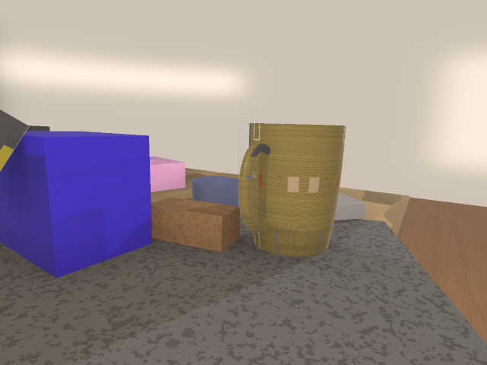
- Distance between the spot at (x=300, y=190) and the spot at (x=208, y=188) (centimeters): 17.5
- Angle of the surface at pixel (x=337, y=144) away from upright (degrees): 1
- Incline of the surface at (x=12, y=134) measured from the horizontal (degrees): 90
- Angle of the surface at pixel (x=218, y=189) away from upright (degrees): 2
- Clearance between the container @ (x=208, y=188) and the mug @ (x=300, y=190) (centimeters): 8.2
